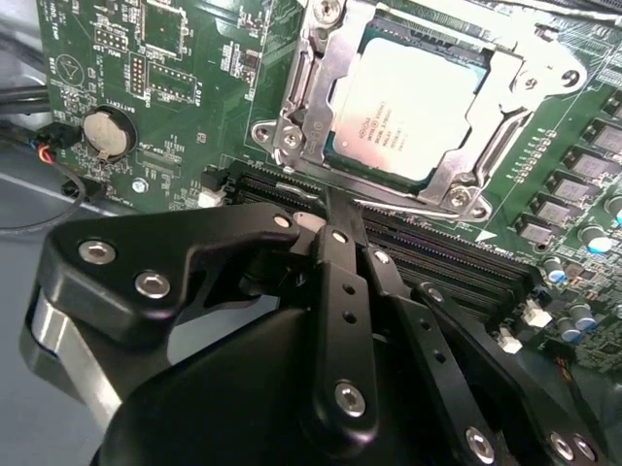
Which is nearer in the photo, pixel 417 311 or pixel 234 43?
pixel 417 311

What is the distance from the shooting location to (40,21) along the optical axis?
0.151 meters

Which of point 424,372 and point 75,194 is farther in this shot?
point 75,194

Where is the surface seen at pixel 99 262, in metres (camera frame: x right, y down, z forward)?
(-0.039, 0.006, 0.070)

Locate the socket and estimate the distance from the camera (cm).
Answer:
(296,117), 14.8 cm

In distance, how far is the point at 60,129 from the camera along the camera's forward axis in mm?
170

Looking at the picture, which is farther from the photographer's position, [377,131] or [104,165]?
[104,165]

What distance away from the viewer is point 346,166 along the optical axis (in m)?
0.154

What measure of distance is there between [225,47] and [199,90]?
0.021m

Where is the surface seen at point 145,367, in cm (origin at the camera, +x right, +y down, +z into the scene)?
(-3.0, 2.5, 6.9)

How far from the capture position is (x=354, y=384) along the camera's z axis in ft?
0.223

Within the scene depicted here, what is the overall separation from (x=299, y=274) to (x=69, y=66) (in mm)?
134

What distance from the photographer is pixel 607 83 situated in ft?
0.410

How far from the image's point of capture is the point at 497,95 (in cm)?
12.8

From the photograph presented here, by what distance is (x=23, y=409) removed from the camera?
0.118 metres

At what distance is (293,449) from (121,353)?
0.114 feet

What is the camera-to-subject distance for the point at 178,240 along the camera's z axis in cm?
8.6

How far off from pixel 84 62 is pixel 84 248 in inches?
4.83
